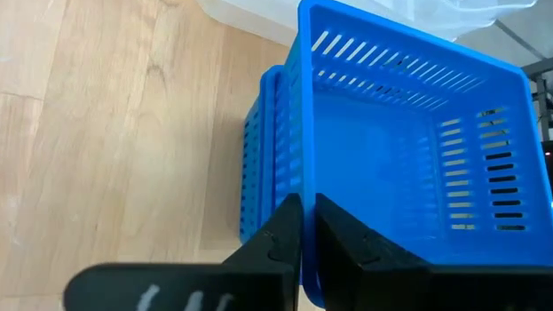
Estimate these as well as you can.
<question>State how much farther from the camera point (506, 13) is than point (335, 55). I need it in centimetres.</question>
<answer>3</answer>
<question>distance camera the top blue basket seen at (391, 155)
I need it in centimetres.</question>
<answer>20</answer>
<question>Which is at a greater distance from the camera, point (90, 11) or point (304, 110)?</question>
<answer>point (90, 11)</answer>
<question>From where this photo was taken, how far away is point (487, 139)? I need it in centimetres.</question>
<answer>18</answer>
